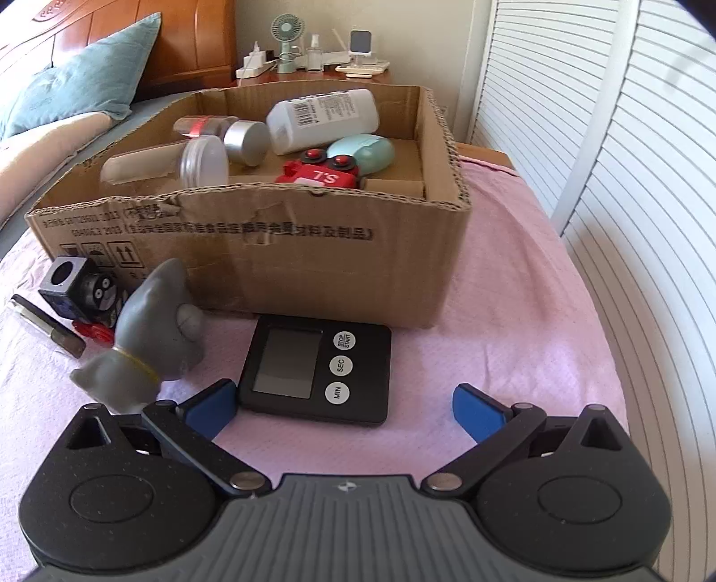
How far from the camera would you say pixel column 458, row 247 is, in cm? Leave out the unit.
12.3
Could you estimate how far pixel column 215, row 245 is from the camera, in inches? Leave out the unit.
5.3
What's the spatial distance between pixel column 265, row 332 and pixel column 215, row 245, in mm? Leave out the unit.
51
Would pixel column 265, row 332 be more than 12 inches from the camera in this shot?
no
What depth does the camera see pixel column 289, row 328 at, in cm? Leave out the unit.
16.3
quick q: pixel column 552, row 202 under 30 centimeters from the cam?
no
